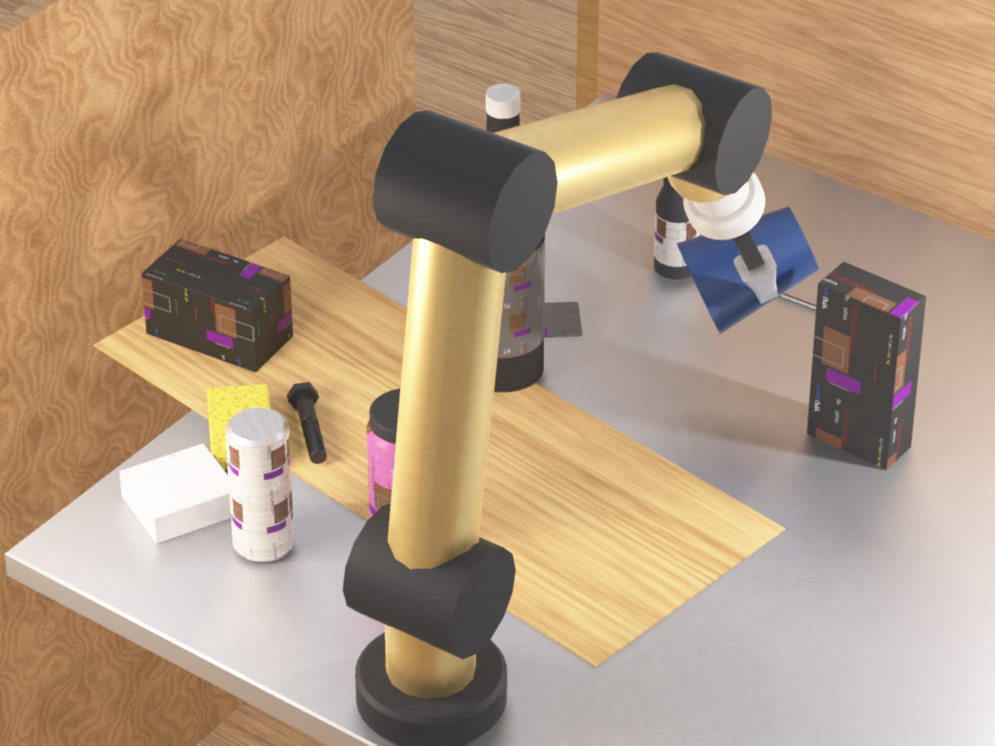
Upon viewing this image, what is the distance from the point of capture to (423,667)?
256.1 cm

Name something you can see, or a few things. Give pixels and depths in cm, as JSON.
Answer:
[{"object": "can", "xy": [260, 484], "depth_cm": 270.9}, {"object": "cup", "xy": [725, 277], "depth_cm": 285.0}]

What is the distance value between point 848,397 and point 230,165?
2.593 feet

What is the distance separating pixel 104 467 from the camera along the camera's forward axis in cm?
333.7

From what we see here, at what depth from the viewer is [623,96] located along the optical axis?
2.667 meters

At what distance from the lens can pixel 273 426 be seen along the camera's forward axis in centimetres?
270.0

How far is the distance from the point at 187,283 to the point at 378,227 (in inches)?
26.24

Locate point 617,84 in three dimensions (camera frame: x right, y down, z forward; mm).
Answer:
(125, -300, 3346)

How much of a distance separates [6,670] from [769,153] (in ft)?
3.110

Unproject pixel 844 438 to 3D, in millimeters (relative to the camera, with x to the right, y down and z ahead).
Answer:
(310, 59, 2879)

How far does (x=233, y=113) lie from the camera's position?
329.4 centimetres

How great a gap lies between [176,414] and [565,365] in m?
0.587

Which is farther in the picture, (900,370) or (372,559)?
(900,370)

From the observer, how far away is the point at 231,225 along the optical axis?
336.6 cm

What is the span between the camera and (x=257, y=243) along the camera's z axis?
341.9 cm

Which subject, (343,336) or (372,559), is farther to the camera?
(343,336)

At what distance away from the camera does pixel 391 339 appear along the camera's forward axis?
3.017 m
